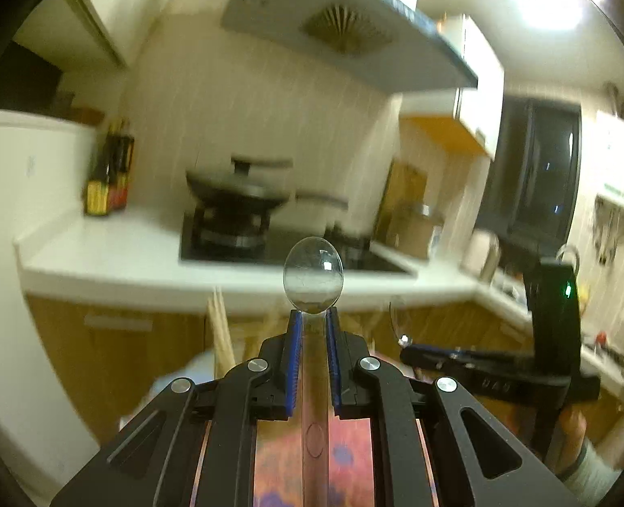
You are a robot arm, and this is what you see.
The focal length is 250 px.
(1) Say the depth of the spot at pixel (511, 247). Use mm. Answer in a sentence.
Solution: The spot at pixel (511, 247) has a depth from the camera of 1282 mm.
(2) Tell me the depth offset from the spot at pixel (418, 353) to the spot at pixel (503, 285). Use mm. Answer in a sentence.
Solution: From the viewpoint, the spot at pixel (503, 285) is farther than the spot at pixel (418, 353) by approximately 888 mm.
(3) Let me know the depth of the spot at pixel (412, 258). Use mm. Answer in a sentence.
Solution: The estimated depth of the spot at pixel (412, 258) from the camera is 1070 mm.
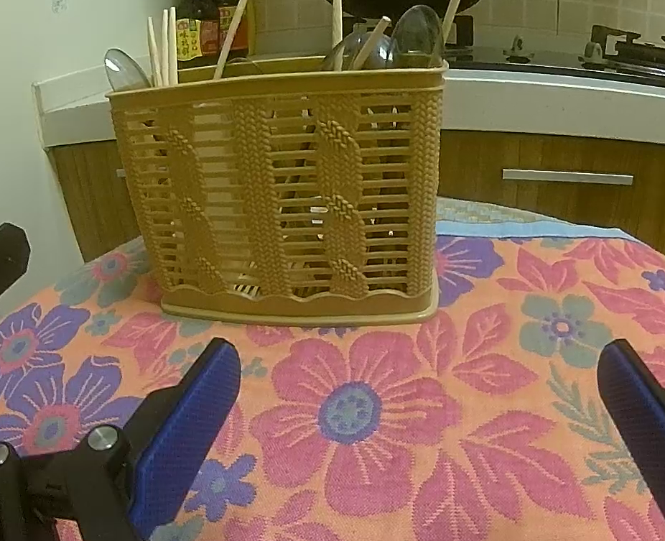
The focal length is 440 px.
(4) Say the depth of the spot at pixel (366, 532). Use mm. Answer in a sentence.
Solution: The spot at pixel (366, 532) has a depth from the camera of 154 mm.
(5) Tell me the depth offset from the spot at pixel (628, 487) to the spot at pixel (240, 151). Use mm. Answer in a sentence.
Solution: From the viewpoint, the spot at pixel (240, 151) is farther than the spot at pixel (628, 487) by approximately 70 mm.
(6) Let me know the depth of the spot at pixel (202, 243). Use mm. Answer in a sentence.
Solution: The estimated depth of the spot at pixel (202, 243) from the camera is 250 mm.
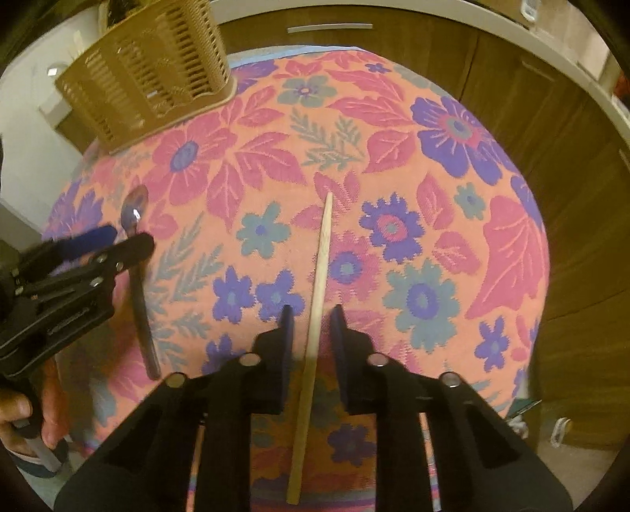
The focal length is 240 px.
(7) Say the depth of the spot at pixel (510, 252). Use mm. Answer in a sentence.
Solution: The spot at pixel (510, 252) has a depth from the camera of 131 mm.
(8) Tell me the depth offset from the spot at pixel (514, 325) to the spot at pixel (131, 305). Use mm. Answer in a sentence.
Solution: From the viewpoint, the spot at pixel (131, 305) is farther than the spot at pixel (514, 325) by approximately 26 mm.
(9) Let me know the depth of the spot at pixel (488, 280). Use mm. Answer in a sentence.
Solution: The estimated depth of the spot at pixel (488, 280) from the camera is 126 mm.
